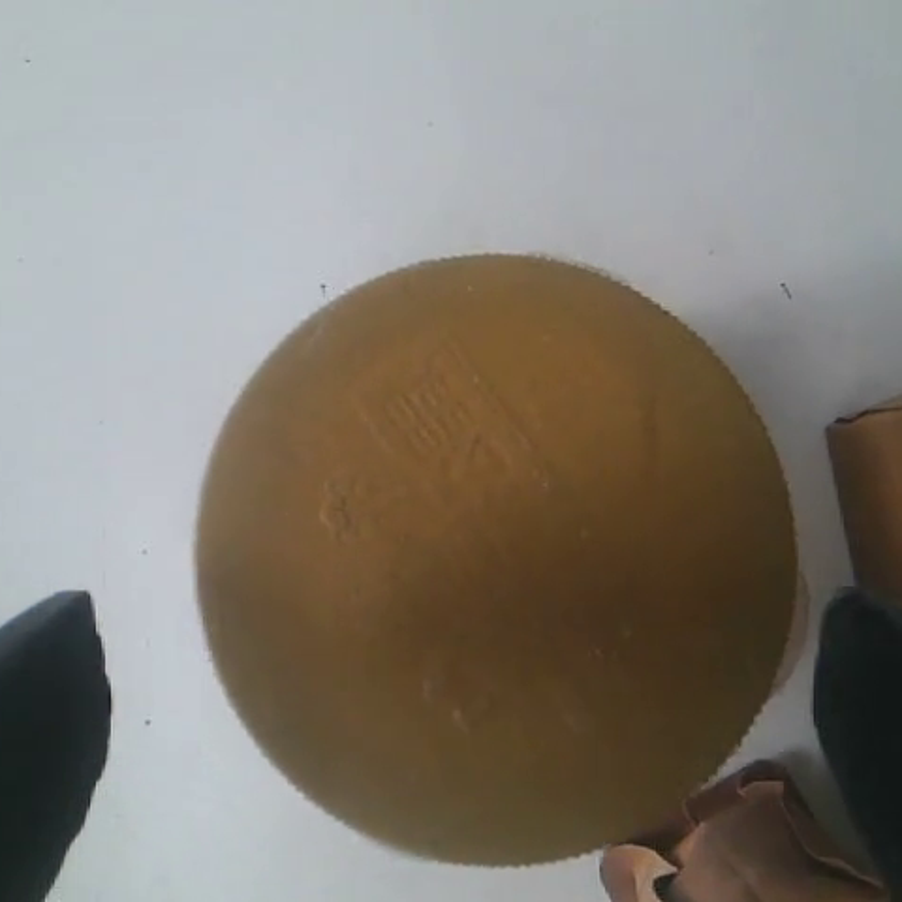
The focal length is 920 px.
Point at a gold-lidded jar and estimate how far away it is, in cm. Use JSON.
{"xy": [491, 553], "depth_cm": 14.0}
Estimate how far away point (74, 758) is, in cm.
10.9
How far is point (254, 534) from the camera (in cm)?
14.3
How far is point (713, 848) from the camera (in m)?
0.241
